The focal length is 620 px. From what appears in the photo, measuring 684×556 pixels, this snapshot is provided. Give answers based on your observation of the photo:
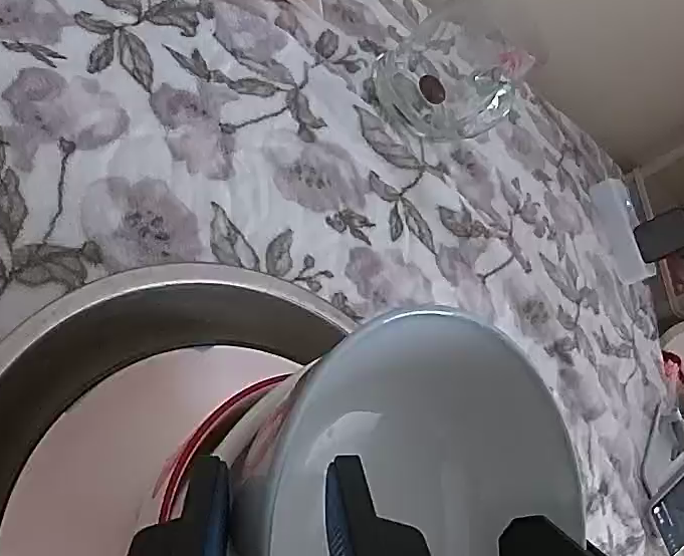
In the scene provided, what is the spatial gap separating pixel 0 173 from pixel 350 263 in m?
0.202

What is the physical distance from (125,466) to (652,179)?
814mm

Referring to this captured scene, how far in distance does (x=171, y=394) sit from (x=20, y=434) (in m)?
0.054

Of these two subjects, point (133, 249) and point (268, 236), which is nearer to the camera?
point (133, 249)

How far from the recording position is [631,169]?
804 mm

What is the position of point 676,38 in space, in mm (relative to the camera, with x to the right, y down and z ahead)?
(403, -286, 618)

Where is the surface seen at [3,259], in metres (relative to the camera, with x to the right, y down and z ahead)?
(-0.145, -0.010, 0.237)

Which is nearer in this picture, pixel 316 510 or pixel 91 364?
pixel 316 510

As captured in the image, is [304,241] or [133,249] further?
[304,241]

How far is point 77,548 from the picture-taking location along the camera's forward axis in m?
0.163

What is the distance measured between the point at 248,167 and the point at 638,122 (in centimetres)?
60.9

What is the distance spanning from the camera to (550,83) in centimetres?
68.9

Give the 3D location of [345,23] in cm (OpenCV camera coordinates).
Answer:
(0.6, -20.6, 47.0)

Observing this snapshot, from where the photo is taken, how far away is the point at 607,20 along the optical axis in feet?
1.998

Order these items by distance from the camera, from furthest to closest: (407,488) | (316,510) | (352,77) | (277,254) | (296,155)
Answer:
(352,77)
(296,155)
(277,254)
(407,488)
(316,510)

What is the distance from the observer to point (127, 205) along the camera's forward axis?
28.7cm

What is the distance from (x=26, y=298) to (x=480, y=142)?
40.5 centimetres

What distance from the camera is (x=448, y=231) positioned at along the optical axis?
439mm

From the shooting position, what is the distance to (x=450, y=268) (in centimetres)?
42.7

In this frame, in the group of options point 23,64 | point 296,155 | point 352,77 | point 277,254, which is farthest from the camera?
point 352,77

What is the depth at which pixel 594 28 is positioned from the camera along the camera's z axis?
0.620 meters

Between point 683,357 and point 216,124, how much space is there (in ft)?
1.958

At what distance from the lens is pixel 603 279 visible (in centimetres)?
58.5
